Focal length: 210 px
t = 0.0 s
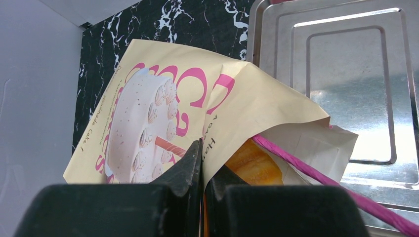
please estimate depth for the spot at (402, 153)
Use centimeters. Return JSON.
{"value_cm": 22.8}

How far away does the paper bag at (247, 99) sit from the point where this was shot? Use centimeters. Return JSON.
{"value_cm": 11.9}

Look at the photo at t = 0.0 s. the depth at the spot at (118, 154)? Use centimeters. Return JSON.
{"value_cm": 20.9}

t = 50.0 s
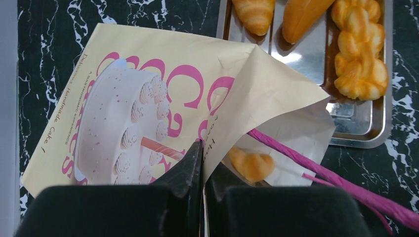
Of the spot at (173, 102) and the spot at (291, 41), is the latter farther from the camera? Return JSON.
{"value": true}

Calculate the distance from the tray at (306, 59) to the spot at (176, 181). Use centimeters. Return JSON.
{"value_cm": 31.9}

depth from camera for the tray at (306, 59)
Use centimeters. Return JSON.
{"value_cm": 32.8}

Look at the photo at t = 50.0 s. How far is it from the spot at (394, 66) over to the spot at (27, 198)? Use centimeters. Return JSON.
{"value_cm": 61.5}

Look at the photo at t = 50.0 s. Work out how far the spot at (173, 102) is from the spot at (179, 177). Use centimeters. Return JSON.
{"value_cm": 9.0}

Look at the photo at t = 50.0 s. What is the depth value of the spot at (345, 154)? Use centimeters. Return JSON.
{"value_cm": 30.2}

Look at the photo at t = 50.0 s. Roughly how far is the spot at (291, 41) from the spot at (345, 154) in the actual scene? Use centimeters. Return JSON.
{"value_cm": 18.2}

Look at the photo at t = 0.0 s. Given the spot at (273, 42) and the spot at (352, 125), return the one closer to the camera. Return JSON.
{"value": "spot at (352, 125)"}

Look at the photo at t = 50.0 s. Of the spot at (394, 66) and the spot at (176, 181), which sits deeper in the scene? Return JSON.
{"value": "spot at (394, 66)"}

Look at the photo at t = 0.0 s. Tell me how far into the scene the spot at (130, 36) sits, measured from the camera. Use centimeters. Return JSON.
{"value_cm": 46.3}

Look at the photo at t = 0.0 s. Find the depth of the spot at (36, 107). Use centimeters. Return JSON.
{"value_cm": 43.2}

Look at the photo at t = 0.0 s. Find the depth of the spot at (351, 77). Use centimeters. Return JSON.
{"value_cm": 26.8}

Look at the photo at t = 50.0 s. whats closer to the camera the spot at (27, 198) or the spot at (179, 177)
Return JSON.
{"value": "spot at (179, 177)"}

